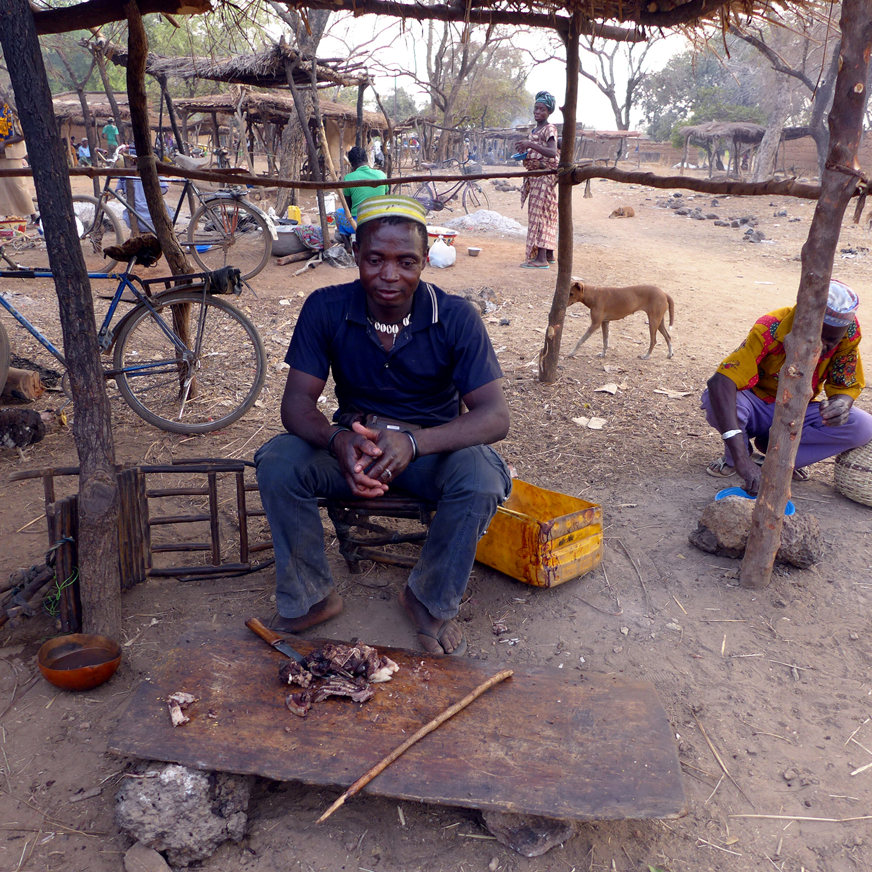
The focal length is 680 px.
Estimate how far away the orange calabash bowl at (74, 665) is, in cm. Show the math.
Edge pixels: (37, 661), (120, 661)
Physical span ≈ 28.6 cm
Span in the image = 120 - 37 = 83 px
Depth = focal length * physical span / span in the image = 680 * 28.6 / 83 = 234.3 cm
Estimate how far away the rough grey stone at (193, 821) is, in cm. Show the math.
Edge pixels: (114, 815), (247, 815)
Physical span ≈ 35.6 cm
Span in the image = 247 - 114 = 133 px
Depth = focal length * physical span / span in the image = 680 * 35.6 / 133 = 182.0 cm
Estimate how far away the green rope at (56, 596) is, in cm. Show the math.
Edge pixels: (75, 567), (50, 616)
Physical span ≈ 21.1 cm
Span in the image = sqrt((75 - 50)^2 + (616 - 567)^2) = 55 px
Depth = focal length * physical span / span in the image = 680 * 21.1 / 55 = 260.9 cm
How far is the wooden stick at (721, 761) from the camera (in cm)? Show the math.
Edge pixels: (691, 713), (754, 809)
Physical span ≈ 36.5 cm
Span in the image = sqrt((754 - 691)^2 + (809 - 713)^2) = 115 px
Depth = focal length * physical span / span in the image = 680 * 36.5 / 115 = 215.8 cm
